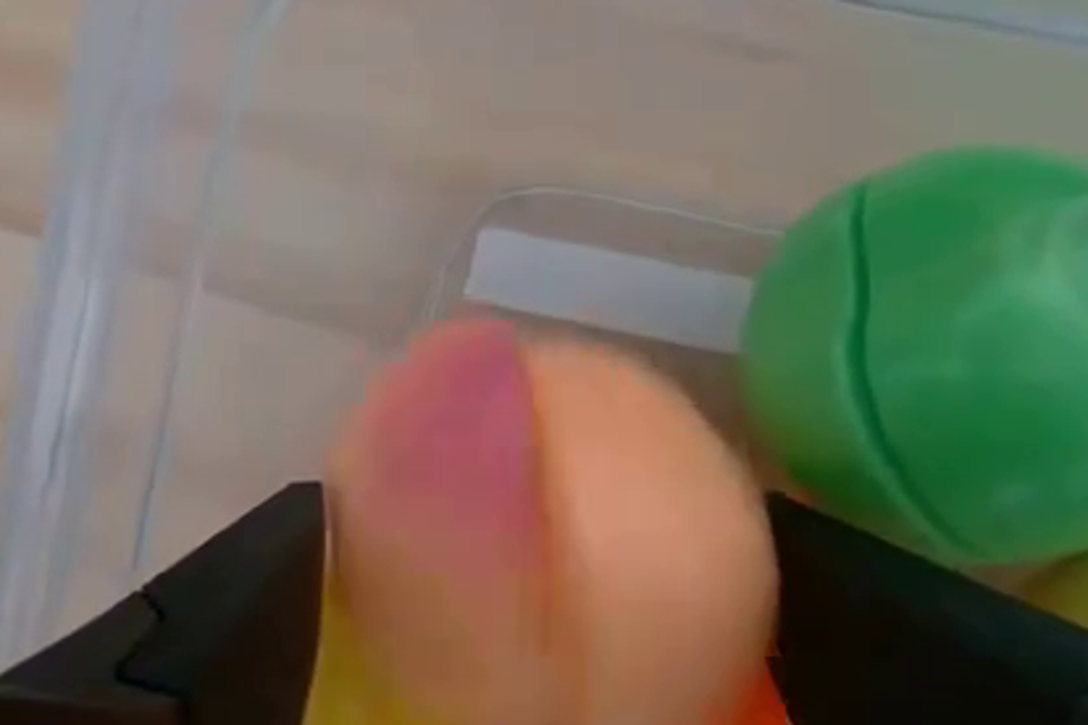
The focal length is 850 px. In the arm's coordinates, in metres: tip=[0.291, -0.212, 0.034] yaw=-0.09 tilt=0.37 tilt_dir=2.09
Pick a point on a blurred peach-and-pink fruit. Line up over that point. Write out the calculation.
Blurred peach-and-pink fruit: pixel (555, 560)
Spot straight below the gripper: (524, 523)
Offset right in the image: about 0.006 m
Offset up in the image: about 0.001 m
Image right, in the arm's axes = (cos(yaw), sin(yaw)) = (cos(-0.09), sin(-0.09)) = (0.996, -0.090)
Image up, in the arm's axes = (-sin(yaw), cos(yaw)) = (0.090, 0.996)
Move = offset right * image right + offset up * image up = 0.006 * (0.996, -0.090) + 0.001 * (0.090, 0.996) = (0.006, 0.000) m
Target = tip + move = (0.291, -0.212) + (0.006, 0.000) = (0.297, -0.212) m
Length of the move = sqrt(0.006^2 + 0.000^2) = 0.006 m
Lined up before the move (within 0.02 m)? 0.006 < 0.02, so yes
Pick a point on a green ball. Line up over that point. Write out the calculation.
Green ball: pixel (989, 348)
Spot straight below the gripper: (524, 523)
Offset right in the image: about 0.051 m
Offset up in the image: about 0.023 m
Image right, in the arm's axes = (cos(yaw), sin(yaw)) = (cos(-0.09), sin(-0.09)) = (0.996, -0.090)
Image up, in the arm's axes = (-sin(yaw), cos(yaw)) = (0.090, 0.996)
Move = offset right * image right + offset up * image up = 0.051 * (0.996, -0.090) + 0.023 * (0.090, 0.996) = (0.053, 0.018) m
Target = tip + move = (0.291, -0.212) + (0.053, 0.018) = (0.344, -0.194) m
Length of the move = sqrt(0.053^2 + 0.018^2) = 0.056 m
Lined up before the move (within 0.02 m)? 0.056 >= 0.02, so no
